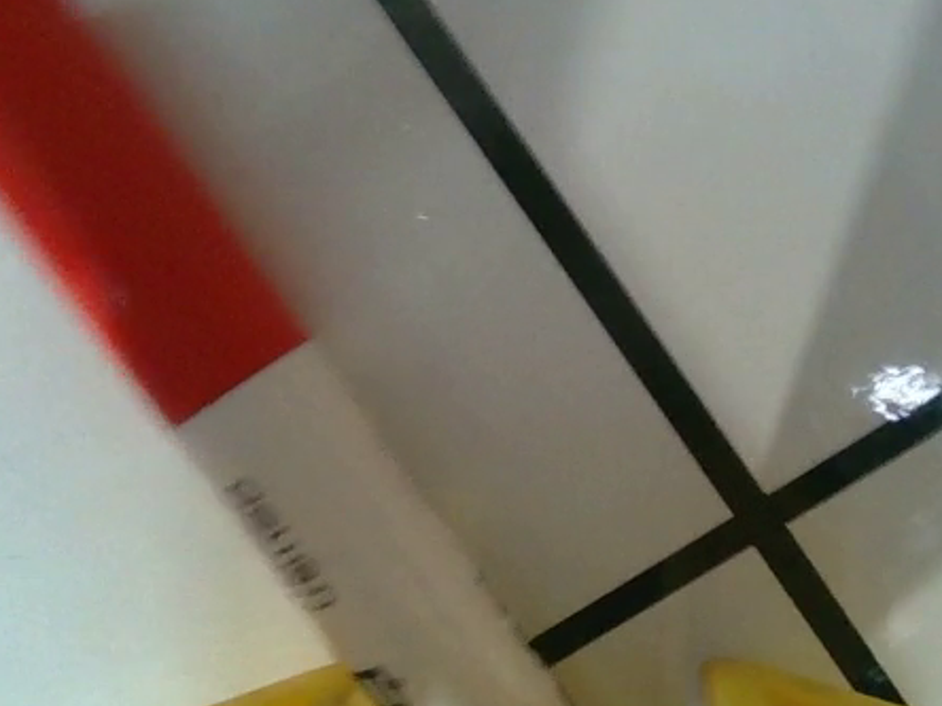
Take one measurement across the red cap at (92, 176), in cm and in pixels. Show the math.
True span ≈ 1.5 cm
Edge pixels: (22, 230), (160, 125)
Span in pixels = √((160 − 22)² + (230 − 125)²) = 173 px
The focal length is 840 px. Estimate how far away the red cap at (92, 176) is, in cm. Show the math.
Depth = focal length × true span ÷ span in pixels = 840 × 1.5 ÷ 173 = 7.3 cm
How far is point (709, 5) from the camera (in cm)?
7.4
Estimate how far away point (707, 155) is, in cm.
7.7
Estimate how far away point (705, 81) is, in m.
0.076
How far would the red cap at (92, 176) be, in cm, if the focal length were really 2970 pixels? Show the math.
Depth = focal length × true span ÷ span in pixels = 2970 × 1.5 ÷ 173 = 25.8 cm
